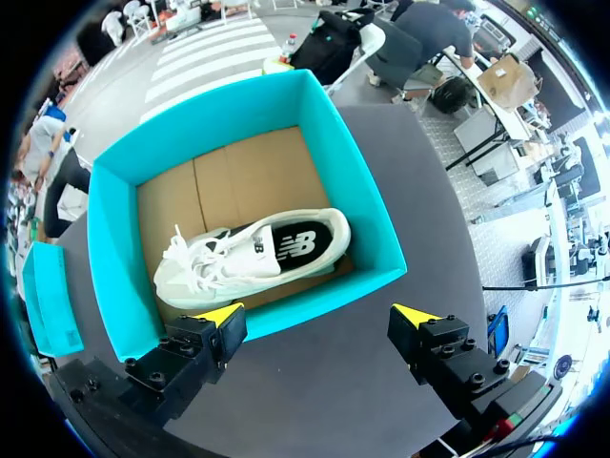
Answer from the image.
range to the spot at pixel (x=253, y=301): 0.286 m
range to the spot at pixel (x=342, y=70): 0.753 m
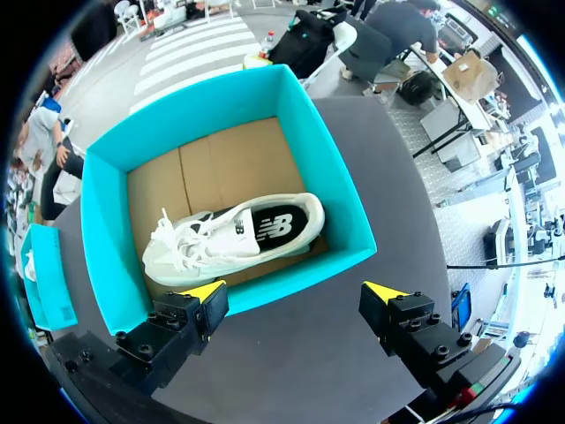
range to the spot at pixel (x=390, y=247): 0.345 m
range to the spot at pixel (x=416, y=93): 1.376 m
